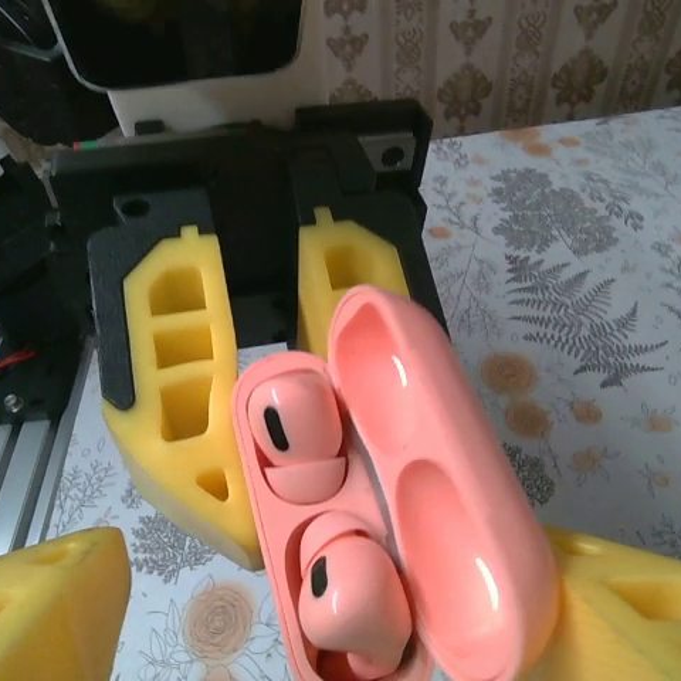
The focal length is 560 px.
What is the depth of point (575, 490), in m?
0.332
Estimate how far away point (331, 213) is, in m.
0.117
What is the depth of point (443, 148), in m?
0.633
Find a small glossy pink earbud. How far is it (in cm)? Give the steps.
Position in the image: (352, 603)
Opposite edges: (305, 567), (409, 638)
Size in the image = √((409 − 305)² + (638 − 567)²) = 126 px
True size ≈ 1.7 cm
Distance = focal length × true size / size in the image = 560 × 1.7 / 126 = 7.6 cm
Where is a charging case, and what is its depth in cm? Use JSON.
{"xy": [432, 488], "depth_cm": 7.8}
